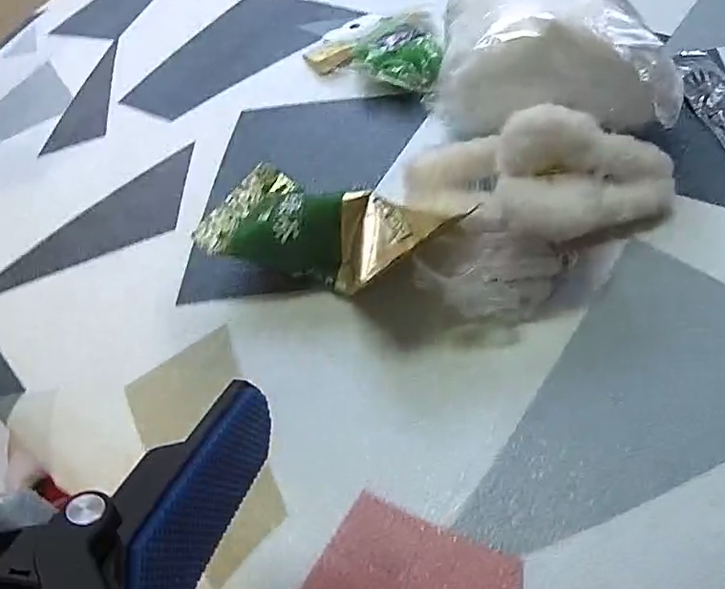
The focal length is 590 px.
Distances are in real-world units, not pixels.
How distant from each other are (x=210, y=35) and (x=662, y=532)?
392 millimetres

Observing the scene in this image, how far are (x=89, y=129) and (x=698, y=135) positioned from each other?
354mm

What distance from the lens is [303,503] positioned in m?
0.186

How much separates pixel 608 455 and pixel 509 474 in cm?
3.3

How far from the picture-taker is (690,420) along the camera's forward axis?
171 millimetres

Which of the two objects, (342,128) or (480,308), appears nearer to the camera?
(480,308)

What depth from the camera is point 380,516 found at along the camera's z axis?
0.178m

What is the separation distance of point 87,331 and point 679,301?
0.248 metres

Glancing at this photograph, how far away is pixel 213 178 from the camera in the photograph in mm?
285

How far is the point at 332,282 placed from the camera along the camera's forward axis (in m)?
0.230

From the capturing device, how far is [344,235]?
21.7 cm

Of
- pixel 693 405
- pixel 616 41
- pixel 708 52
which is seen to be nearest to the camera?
pixel 693 405

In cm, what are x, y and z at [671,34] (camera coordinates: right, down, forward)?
(18.4, -15.9, 29.7)

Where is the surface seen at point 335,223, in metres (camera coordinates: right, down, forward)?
(-0.010, -0.026, 0.216)

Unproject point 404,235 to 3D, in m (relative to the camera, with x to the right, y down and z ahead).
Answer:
(0.014, -0.020, 0.200)

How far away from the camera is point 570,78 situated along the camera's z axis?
0.677 ft

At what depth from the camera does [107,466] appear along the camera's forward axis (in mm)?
208

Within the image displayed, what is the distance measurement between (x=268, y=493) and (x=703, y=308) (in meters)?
0.170

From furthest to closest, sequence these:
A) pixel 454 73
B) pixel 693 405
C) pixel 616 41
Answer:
pixel 454 73
pixel 616 41
pixel 693 405

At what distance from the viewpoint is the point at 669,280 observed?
20.3 centimetres

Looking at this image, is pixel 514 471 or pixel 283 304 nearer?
pixel 514 471

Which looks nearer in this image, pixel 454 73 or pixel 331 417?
pixel 331 417
